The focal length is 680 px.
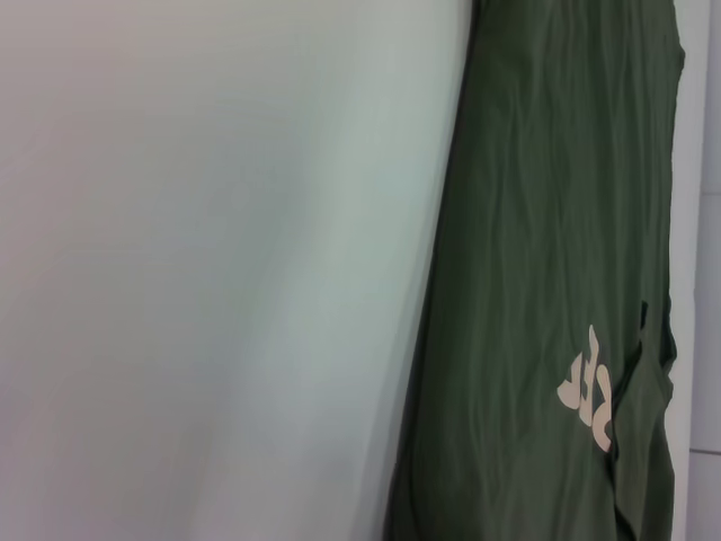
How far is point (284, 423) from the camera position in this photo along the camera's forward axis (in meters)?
0.15

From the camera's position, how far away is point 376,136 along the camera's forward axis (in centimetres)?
18.2

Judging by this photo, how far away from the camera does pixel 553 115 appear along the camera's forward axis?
0.31 meters

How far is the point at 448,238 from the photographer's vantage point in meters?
0.22

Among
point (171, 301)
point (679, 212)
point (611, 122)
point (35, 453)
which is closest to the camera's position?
point (35, 453)

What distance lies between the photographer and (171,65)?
4.69 inches

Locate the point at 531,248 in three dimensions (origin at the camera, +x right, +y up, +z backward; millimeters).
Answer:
(71, 11, -275)

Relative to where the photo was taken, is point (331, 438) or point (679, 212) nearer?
point (331, 438)

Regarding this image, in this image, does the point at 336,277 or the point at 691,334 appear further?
the point at 691,334

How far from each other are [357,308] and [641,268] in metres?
0.40

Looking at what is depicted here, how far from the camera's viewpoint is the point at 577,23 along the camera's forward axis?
35.8cm

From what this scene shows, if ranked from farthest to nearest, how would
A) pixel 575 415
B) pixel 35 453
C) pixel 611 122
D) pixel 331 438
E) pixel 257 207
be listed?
1. pixel 611 122
2. pixel 575 415
3. pixel 331 438
4. pixel 257 207
5. pixel 35 453

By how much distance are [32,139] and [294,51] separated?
0.07 metres

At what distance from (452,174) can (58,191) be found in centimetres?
14.7

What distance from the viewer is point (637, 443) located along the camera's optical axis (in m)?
0.44

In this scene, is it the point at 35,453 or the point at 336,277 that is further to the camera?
the point at 336,277

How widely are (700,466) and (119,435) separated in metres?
0.94

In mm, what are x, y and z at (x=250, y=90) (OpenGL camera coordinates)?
(-20, 37, -137)

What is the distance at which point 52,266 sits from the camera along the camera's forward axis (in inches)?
3.89

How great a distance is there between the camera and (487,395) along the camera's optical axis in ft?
0.74

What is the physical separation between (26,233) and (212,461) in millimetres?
55

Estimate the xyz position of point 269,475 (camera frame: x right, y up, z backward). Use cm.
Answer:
(-1.7, -4.1, -14.2)

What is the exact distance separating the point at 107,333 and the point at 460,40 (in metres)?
0.17
